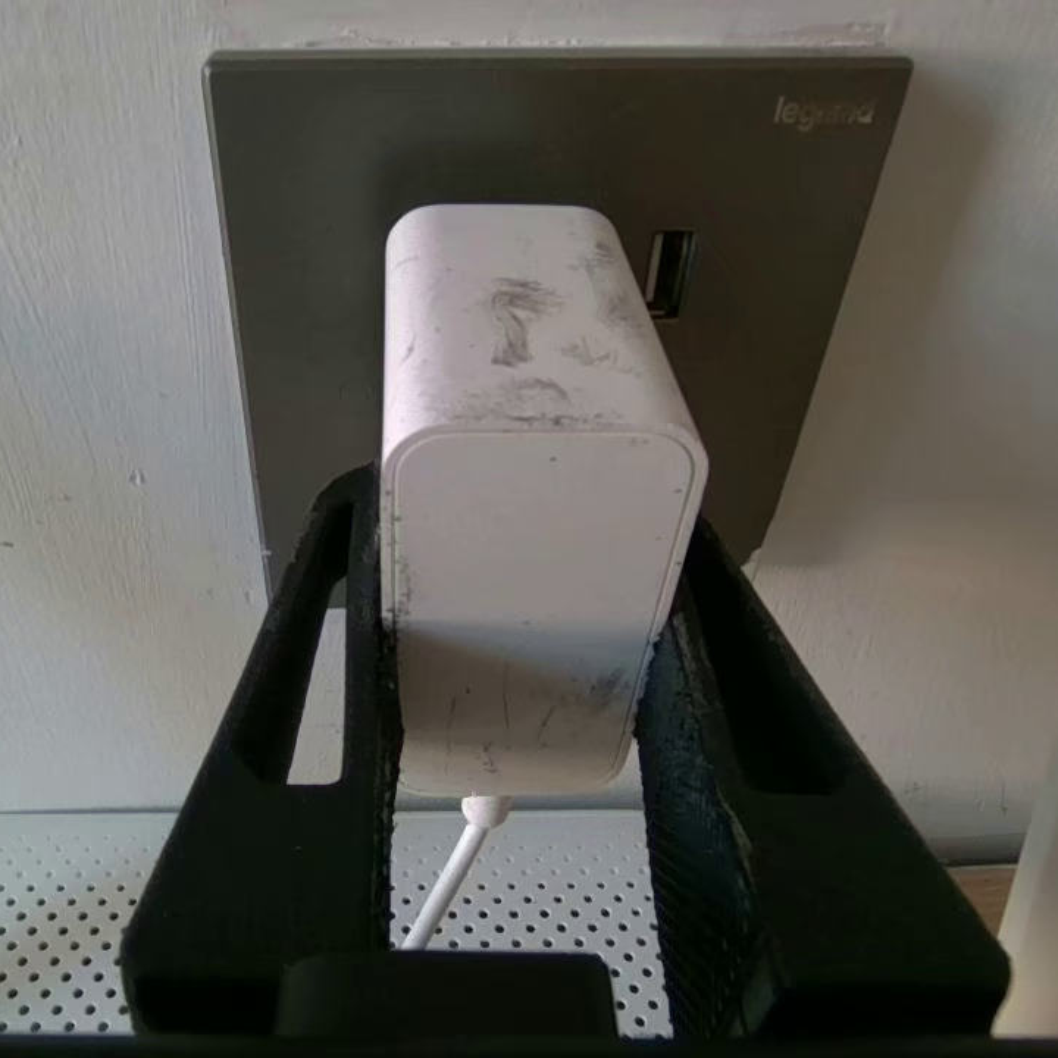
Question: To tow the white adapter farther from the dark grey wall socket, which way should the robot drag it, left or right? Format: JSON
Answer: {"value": "left"}

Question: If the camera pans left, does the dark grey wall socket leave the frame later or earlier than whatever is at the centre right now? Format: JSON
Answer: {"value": "earlier"}

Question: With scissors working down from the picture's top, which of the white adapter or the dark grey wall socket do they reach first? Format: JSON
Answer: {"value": "the dark grey wall socket"}

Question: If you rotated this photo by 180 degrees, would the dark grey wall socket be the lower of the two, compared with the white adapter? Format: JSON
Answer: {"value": "yes"}

